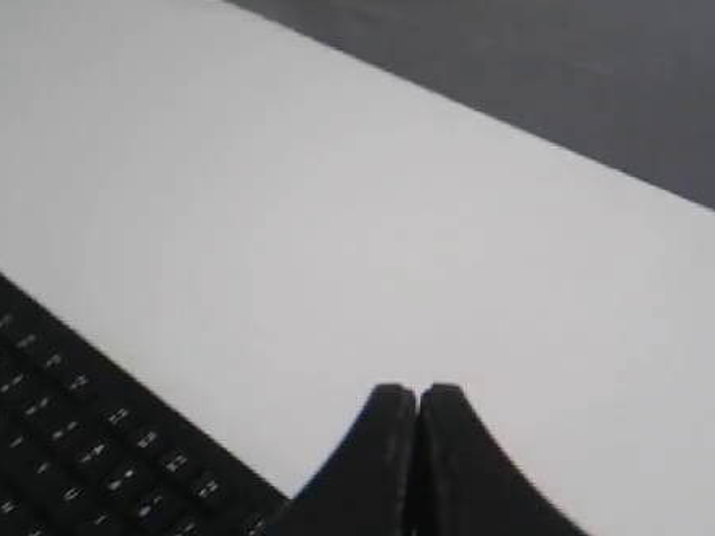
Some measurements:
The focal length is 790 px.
**Distance of the point at column 706, row 486 from the lens, in cm?**
approximately 36.0 centimetres

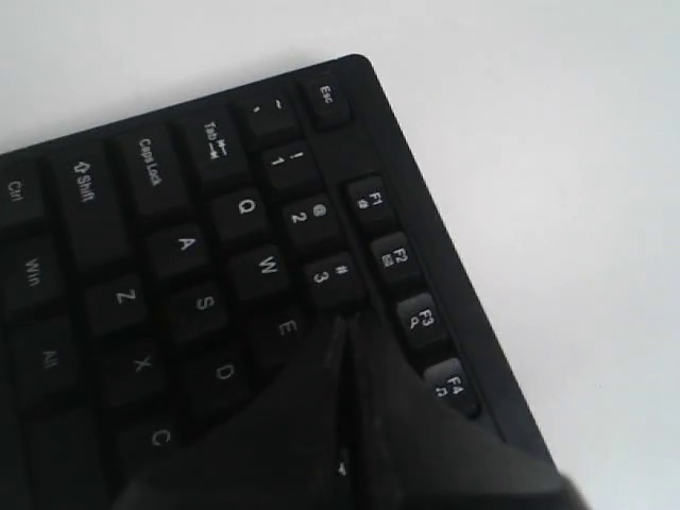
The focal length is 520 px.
**Distance of the point at column 40, row 419 from the lens, in cm?**
approximately 13.2 centimetres

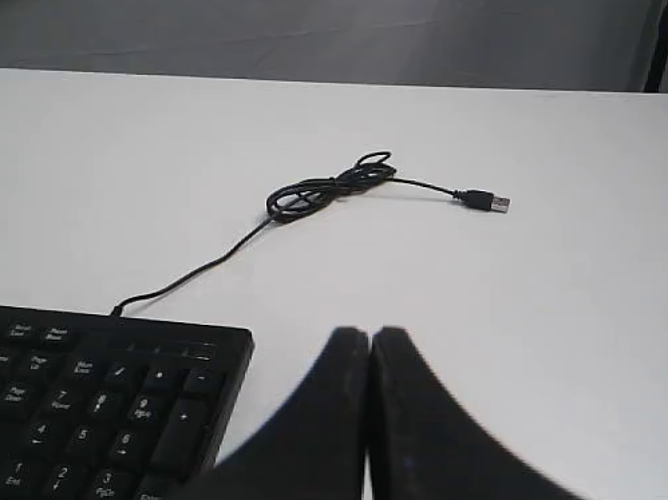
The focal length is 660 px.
**Distance of the point at column 613, row 229 from the lens, in cm?**
approximately 42.9 centimetres

